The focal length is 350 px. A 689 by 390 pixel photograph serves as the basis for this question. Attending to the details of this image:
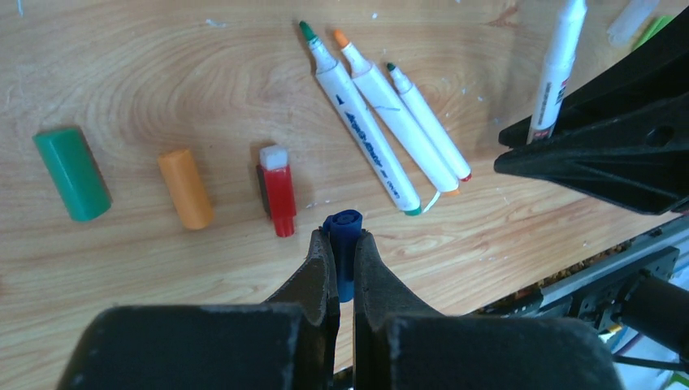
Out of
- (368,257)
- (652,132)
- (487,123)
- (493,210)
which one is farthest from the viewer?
(493,210)

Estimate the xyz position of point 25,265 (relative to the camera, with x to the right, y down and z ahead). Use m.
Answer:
(-0.118, 0.024, 0.126)

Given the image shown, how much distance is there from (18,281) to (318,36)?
0.147 metres

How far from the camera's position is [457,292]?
25.3 cm

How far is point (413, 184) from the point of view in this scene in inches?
7.85

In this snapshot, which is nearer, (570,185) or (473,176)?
(570,185)

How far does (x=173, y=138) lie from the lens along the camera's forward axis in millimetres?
135

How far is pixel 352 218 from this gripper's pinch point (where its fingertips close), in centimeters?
2.0

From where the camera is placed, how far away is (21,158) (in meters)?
0.115

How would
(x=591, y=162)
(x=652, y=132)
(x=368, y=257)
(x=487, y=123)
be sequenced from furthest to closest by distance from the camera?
(x=487, y=123), (x=591, y=162), (x=652, y=132), (x=368, y=257)

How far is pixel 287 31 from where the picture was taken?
14.1cm

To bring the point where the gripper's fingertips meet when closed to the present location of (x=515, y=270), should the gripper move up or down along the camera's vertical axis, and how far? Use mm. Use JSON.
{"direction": "down", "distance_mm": 41}

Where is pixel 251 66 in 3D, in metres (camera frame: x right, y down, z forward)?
(-0.040, -0.053, 0.139)

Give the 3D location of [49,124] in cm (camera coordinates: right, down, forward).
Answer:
(-10.1, -2.5, 11.6)

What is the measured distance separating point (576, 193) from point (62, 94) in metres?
0.329

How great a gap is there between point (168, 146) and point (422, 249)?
0.153 metres

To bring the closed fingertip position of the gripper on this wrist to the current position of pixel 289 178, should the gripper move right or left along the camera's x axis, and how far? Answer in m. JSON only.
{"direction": "left", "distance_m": 0.025}

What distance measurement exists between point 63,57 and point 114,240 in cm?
6.7

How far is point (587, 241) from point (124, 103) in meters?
0.366

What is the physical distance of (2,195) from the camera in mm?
116

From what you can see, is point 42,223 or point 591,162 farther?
point 591,162

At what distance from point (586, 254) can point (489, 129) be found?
203mm

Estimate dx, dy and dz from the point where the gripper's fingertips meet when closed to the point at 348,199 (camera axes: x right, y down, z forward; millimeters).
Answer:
(0, -17, 33)

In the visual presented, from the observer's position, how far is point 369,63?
155 millimetres

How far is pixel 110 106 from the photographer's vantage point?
12.2cm

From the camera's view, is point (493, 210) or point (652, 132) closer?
point (652, 132)

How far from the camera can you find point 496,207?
241 millimetres
